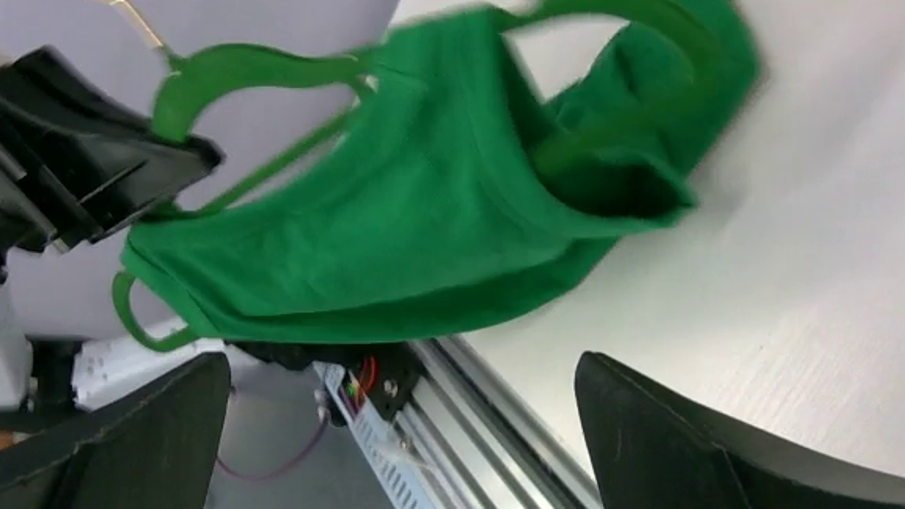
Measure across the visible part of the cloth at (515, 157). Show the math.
Real size ≈ 38.6 cm
Edge pixels: (123, 255), (742, 101)
Apparent size = √((742 - 123)² + (255 - 101)²) = 638 px
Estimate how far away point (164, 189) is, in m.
0.33
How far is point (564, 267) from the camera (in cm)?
43.3
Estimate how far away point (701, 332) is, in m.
0.37
